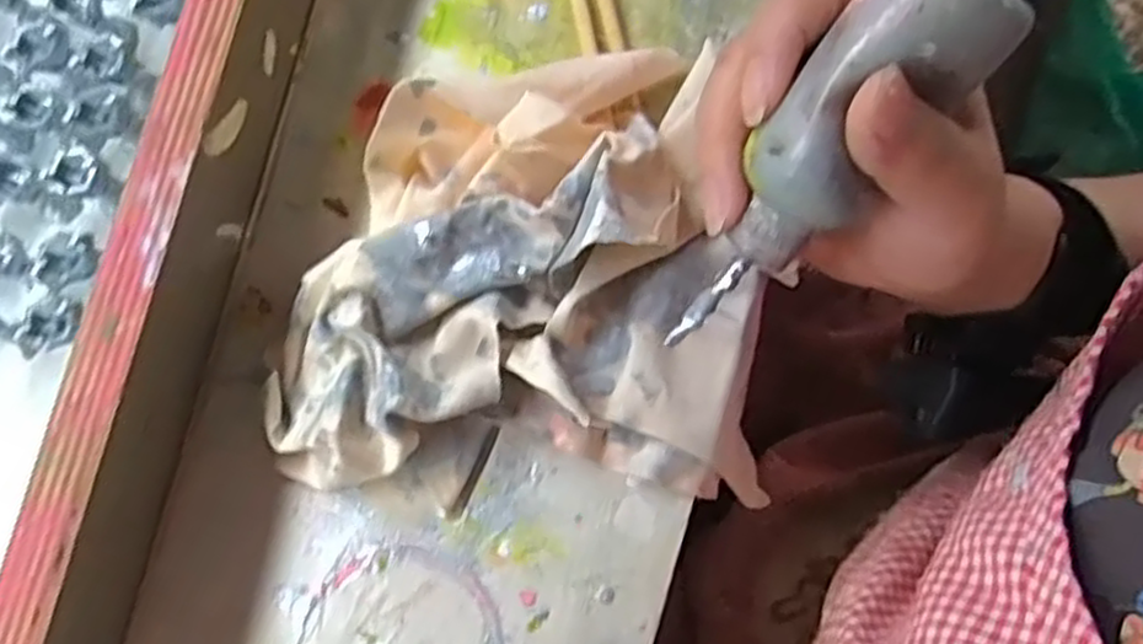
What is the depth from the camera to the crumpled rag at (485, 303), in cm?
26.9
